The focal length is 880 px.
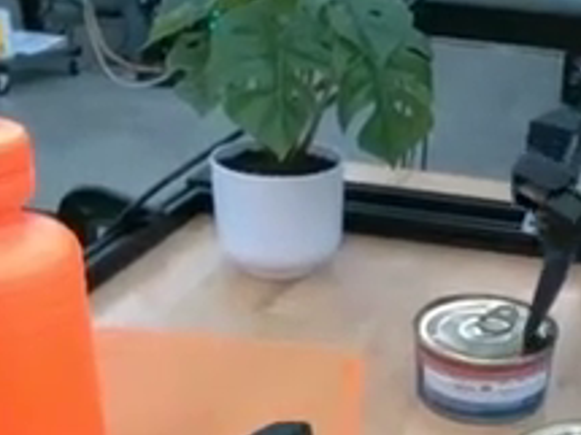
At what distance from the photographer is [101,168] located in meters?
3.41

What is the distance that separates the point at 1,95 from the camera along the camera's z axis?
430.0 cm

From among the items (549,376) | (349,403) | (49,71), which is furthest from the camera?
(49,71)

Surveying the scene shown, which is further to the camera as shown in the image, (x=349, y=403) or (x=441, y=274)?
(x=441, y=274)

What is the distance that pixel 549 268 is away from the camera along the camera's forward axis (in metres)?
0.49

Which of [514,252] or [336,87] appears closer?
[336,87]

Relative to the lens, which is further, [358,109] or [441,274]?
[441,274]

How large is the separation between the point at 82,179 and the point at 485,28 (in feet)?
7.94

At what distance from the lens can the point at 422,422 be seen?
1.601ft

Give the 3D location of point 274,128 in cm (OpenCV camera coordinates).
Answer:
(-0.7, -5.6, 58.4)

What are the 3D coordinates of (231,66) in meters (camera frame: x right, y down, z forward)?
(-0.032, -0.092, 0.573)

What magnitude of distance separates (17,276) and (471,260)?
0.40 m

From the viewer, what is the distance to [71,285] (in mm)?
394

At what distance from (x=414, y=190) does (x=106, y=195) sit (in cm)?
25.7

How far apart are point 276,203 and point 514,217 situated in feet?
0.72

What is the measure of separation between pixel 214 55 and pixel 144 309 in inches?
7.03

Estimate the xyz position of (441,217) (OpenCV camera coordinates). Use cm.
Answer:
(12.8, -0.1, 73.6)

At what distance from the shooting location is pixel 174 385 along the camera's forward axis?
46.1cm

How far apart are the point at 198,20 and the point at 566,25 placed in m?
0.59

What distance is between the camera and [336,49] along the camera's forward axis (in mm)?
565

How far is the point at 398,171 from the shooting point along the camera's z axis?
89.0cm

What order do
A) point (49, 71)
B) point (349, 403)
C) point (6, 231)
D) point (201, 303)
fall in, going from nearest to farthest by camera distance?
point (6, 231) < point (349, 403) < point (201, 303) < point (49, 71)

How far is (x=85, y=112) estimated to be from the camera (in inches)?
161.01
